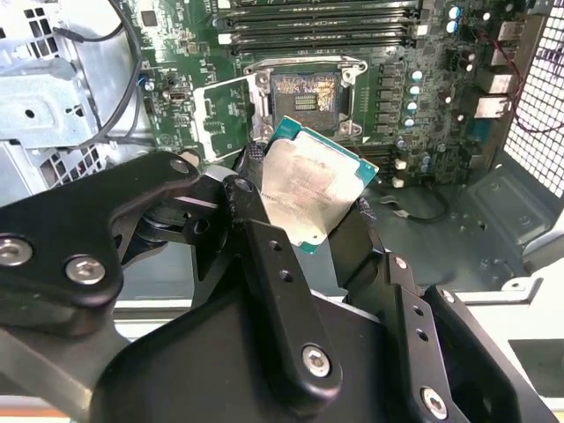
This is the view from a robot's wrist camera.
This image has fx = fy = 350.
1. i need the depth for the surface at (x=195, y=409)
About 5.3 cm from the camera.
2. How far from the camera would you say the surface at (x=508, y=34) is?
About 25.9 cm.
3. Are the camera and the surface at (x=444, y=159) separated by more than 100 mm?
yes
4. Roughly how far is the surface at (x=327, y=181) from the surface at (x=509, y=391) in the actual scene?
Estimated: 8.8 cm.
